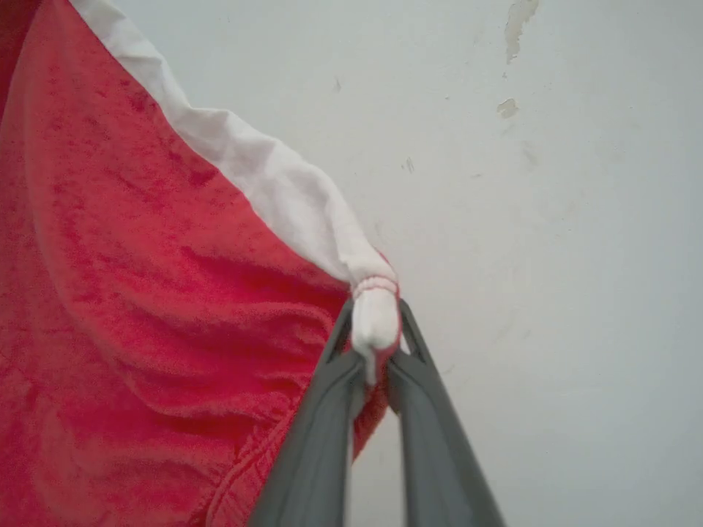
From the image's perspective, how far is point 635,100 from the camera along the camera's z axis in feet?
0.907

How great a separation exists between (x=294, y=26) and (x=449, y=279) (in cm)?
31.5

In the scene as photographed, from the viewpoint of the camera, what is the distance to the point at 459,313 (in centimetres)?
33.2

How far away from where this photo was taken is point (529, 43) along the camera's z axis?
318 mm

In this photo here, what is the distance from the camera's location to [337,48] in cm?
36.8

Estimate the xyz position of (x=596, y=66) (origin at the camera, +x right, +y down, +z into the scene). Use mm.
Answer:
(212, -172, 292)

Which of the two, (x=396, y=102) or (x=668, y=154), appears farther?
(x=396, y=102)

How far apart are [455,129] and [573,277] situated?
16.7cm

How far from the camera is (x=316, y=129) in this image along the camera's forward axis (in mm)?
382

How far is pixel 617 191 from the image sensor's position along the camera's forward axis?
0.274 m

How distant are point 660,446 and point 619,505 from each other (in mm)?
65

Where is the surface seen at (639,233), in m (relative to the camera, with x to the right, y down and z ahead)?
(0.229, -0.024, 0.268)

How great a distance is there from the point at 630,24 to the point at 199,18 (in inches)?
18.29

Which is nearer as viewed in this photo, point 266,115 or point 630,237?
point 630,237

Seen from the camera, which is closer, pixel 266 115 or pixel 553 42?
pixel 553 42

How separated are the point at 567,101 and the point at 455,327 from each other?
22.2 centimetres

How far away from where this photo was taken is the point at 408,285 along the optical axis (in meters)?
0.350

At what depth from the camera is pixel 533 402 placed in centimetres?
31.0

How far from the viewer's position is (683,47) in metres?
0.274

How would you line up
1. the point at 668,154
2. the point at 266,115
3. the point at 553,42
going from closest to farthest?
1. the point at 668,154
2. the point at 553,42
3. the point at 266,115

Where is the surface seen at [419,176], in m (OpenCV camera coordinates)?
(0.064, -0.082, 0.340)

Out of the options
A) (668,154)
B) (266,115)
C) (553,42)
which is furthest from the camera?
(266,115)

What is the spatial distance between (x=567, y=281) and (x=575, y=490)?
187 millimetres
